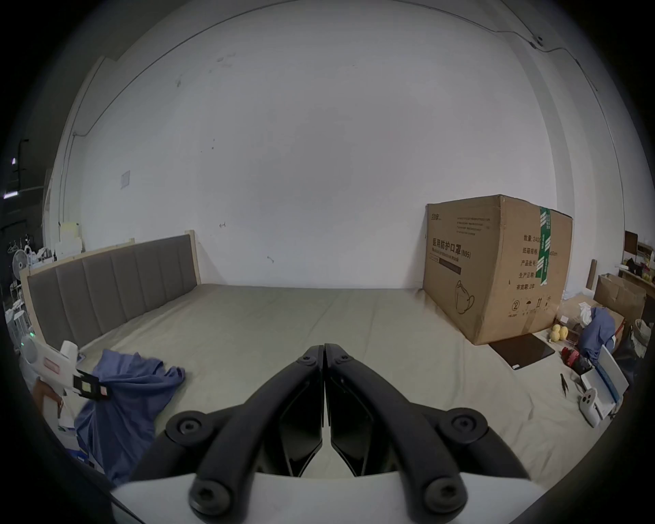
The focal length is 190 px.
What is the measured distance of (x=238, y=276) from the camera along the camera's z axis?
119.0 centimetres

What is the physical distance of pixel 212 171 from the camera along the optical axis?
1.053 metres

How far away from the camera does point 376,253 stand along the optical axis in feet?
3.501

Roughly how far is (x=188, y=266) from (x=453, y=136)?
6.175 ft

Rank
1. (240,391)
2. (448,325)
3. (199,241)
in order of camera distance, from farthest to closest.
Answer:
(199,241) > (448,325) > (240,391)

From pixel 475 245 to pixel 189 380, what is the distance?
98.9 centimetres

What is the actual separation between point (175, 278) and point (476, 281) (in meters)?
1.511

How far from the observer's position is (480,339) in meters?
0.495

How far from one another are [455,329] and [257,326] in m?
0.770

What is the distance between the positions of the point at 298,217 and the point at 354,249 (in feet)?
1.202

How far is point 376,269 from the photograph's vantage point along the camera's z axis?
1.086 m

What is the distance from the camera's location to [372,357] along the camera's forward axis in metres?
0.520

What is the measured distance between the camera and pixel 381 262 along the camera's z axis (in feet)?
3.523

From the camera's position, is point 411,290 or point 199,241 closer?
point 411,290

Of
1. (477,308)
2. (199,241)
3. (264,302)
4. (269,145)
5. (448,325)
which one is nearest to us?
(477,308)

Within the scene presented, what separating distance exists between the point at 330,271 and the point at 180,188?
1253 mm

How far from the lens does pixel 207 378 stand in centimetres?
39.8

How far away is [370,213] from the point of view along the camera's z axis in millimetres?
1021

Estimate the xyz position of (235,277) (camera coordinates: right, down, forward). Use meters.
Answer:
(-0.614, 0.101, 1.194)

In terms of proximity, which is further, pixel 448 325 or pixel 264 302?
pixel 264 302

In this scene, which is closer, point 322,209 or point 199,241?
point 322,209

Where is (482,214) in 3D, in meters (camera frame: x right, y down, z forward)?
(0.516, -0.159, 0.497)

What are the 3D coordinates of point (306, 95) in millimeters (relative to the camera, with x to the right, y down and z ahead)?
(-127, -1019, 890)
